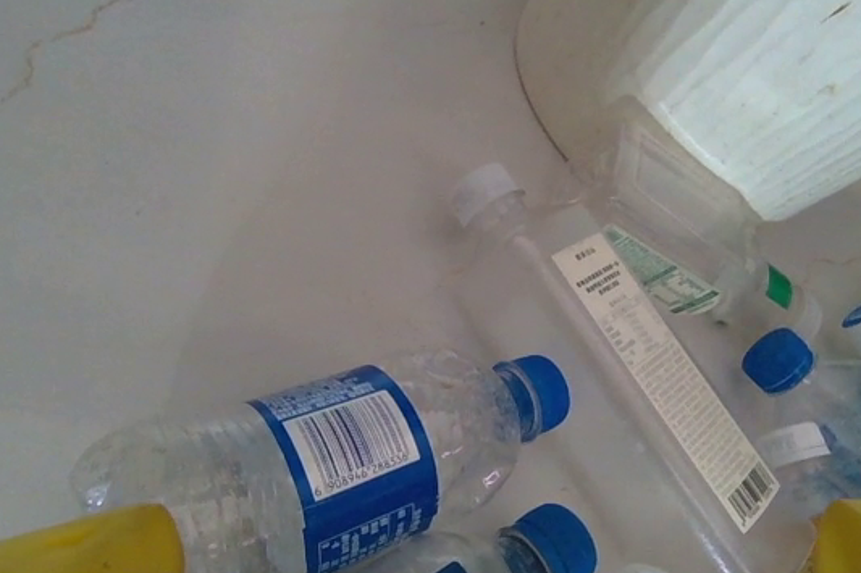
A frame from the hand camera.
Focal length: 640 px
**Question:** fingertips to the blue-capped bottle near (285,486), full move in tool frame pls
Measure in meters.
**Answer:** 0.054 m left, 0.043 m down and 0.057 m forward.

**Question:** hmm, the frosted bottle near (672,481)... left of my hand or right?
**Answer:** Right.

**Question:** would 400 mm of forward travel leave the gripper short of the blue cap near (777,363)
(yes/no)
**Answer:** No.

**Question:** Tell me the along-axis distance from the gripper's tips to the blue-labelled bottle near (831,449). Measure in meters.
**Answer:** 0.170 m.

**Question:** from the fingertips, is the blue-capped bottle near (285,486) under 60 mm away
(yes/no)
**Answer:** No.

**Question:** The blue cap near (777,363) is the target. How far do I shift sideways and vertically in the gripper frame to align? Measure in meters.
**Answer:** 0.144 m right and 0.095 m down.

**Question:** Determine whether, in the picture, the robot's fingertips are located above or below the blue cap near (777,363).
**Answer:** Below.

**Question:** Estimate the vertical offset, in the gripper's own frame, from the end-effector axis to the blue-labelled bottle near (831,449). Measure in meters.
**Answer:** 0.122 m down.

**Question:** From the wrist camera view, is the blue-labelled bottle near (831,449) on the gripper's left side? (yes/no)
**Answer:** No.

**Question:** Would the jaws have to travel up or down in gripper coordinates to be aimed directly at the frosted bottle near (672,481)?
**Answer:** Down.

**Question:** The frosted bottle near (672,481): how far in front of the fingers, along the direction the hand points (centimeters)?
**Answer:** 11.5 cm.

